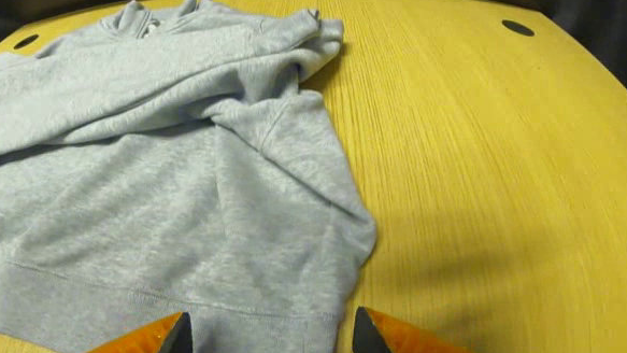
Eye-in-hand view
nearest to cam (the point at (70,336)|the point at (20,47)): point at (70,336)
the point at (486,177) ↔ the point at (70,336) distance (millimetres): 288
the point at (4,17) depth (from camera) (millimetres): 439
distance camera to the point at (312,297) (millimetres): 162
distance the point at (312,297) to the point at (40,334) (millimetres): 158
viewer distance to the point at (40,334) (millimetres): 129
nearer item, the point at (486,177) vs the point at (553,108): point at (486,177)
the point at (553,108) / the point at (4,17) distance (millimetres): 969
